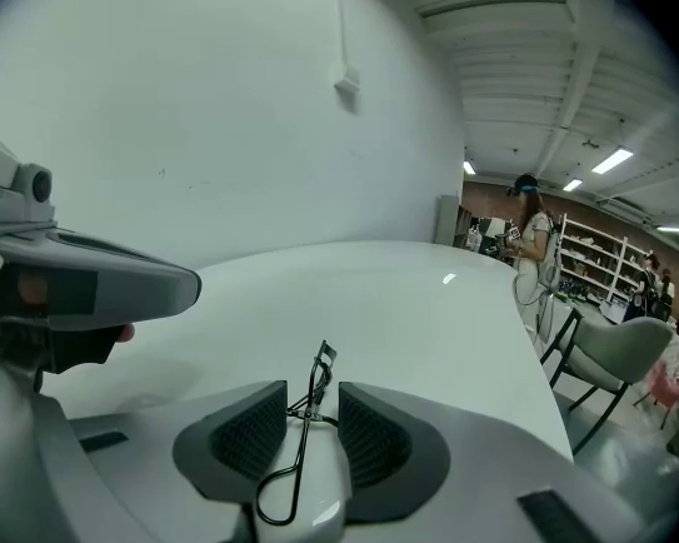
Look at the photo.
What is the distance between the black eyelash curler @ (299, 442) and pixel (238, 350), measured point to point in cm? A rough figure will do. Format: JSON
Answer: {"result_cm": 9}
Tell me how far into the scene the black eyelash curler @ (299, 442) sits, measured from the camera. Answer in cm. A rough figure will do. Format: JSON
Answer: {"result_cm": 9}
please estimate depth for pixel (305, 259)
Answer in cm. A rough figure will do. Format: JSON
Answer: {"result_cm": 43}
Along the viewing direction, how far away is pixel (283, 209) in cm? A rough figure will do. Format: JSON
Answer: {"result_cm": 50}
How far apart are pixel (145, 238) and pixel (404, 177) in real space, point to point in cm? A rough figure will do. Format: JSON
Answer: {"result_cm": 105}
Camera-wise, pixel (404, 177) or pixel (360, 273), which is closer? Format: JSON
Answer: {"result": "pixel (360, 273)"}
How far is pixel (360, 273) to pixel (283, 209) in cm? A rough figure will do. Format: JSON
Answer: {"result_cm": 30}
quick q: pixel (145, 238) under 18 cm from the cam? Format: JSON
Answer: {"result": false}
